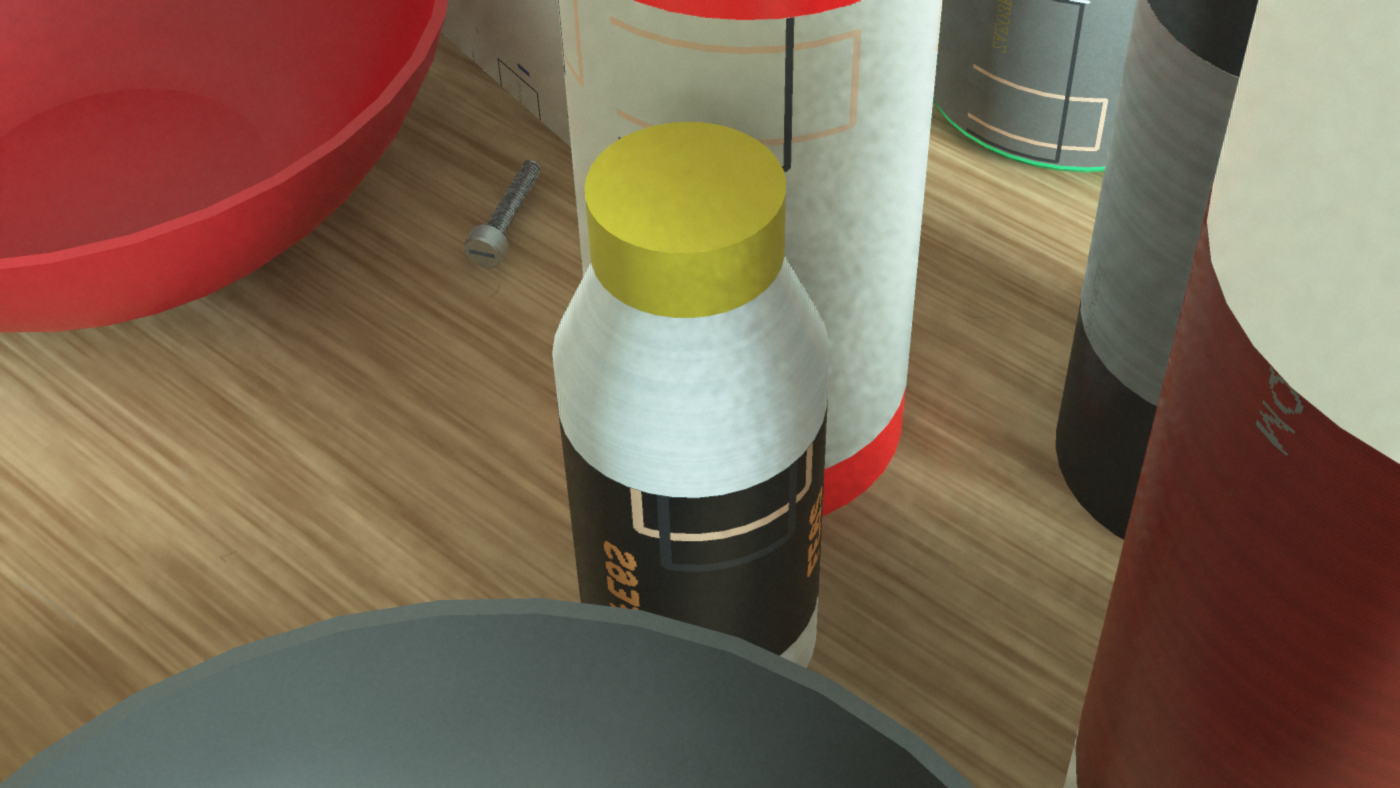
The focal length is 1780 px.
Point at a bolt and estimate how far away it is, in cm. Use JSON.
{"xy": [492, 235], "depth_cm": 41.3}
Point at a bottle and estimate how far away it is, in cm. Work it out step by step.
Location: (695, 392)
Opposite edges: (556, 385), (827, 398)
Span in pixels = √((827 - 556)² + (398 - 385)²) = 271 px
True span ≈ 4.3 cm
Depth = focal length · true span / span in pixels = 1780 · 4.3 / 271 = 28.2 cm
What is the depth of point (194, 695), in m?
0.272
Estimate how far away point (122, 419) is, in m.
0.388
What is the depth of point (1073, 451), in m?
0.362
